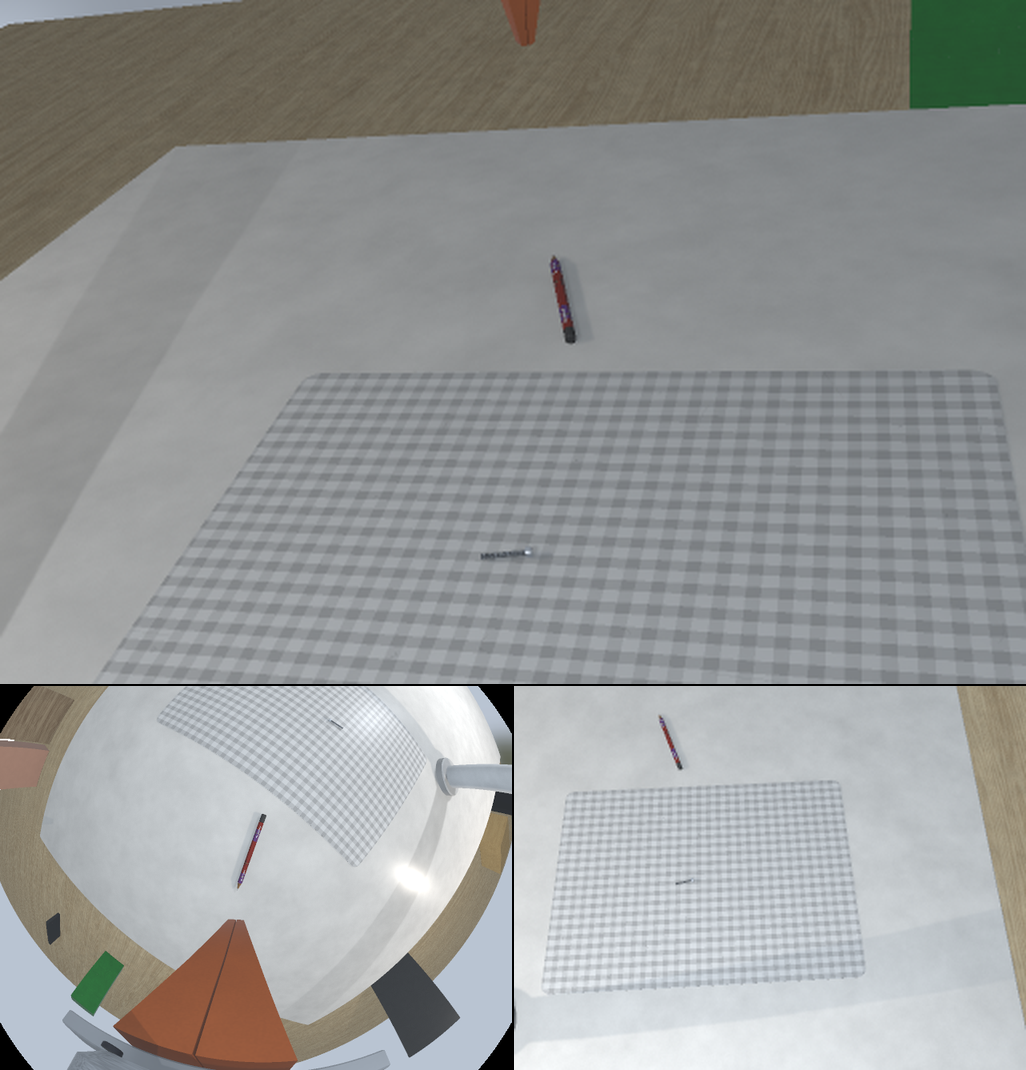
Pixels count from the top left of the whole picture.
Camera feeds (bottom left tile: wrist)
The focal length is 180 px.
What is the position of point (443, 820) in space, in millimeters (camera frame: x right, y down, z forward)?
(429, -131, 244)

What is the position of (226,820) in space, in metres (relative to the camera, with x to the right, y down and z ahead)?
(-0.043, -0.081, 0.249)

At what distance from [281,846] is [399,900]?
0.28 m

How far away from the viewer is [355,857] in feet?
0.89

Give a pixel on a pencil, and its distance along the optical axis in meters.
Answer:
(251, 849), 0.257 meters

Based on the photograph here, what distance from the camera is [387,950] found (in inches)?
13.92

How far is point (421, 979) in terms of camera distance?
1076 millimetres

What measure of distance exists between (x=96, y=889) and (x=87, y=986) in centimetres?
173.8

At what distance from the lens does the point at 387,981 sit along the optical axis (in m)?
1.41

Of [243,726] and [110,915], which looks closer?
[243,726]

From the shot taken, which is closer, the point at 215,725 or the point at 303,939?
the point at 215,725

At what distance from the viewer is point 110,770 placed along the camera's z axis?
0.675 feet

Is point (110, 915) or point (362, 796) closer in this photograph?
point (362, 796)

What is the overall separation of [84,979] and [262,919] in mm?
1992

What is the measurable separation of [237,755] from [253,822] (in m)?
0.10

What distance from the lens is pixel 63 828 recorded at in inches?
9.00

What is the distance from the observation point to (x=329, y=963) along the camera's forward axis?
0.35 meters

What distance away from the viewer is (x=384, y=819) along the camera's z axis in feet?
0.81
